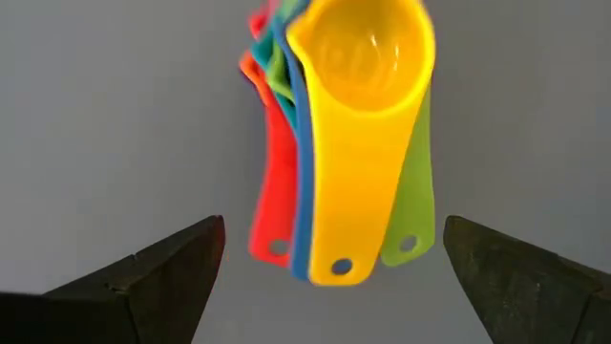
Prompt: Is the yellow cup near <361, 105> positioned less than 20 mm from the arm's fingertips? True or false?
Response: false

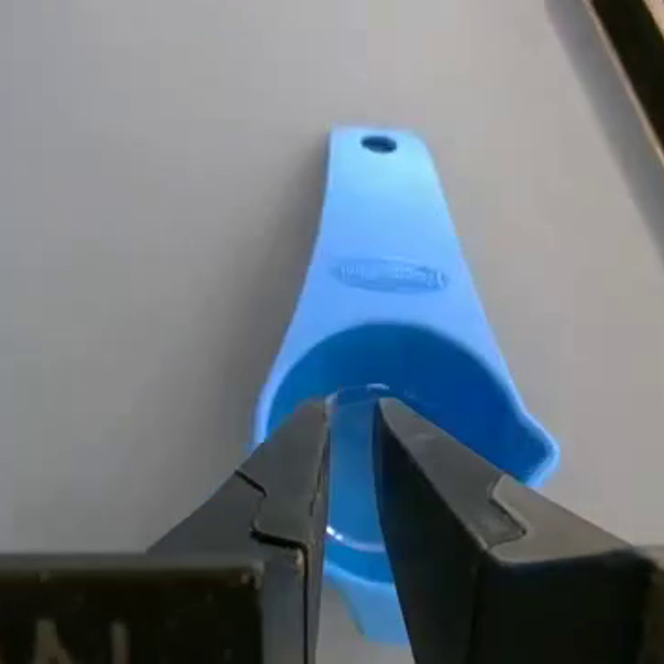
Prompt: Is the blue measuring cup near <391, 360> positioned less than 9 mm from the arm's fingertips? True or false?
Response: false

